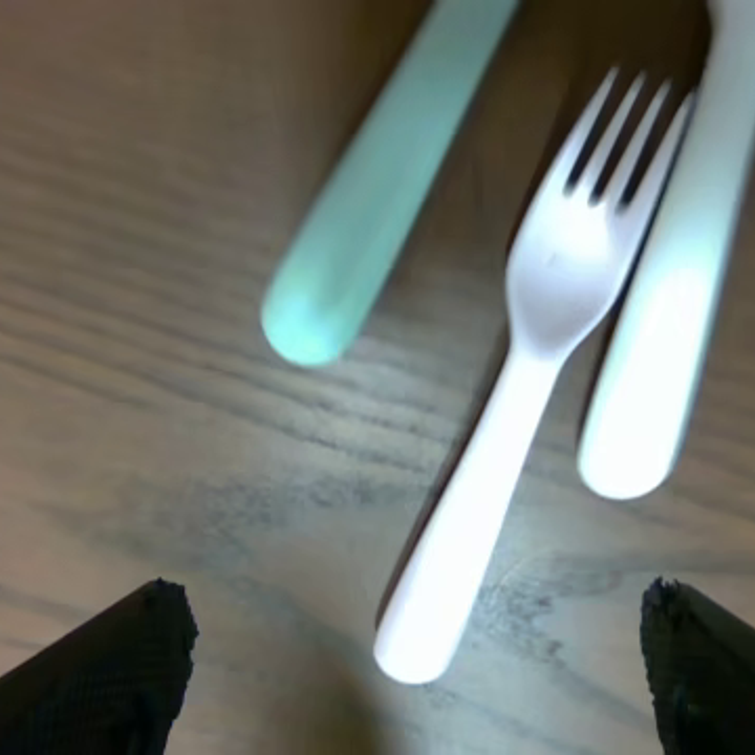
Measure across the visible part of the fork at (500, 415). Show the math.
Real span ≈ 16.4 cm
Edges: (388, 674), (645, 86)
Span in pixels = sqrt((645 - 388)^2 + (674 - 86)^2) = 642 px
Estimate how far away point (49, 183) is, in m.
0.156
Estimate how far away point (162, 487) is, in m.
0.182
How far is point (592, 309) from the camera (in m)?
0.151
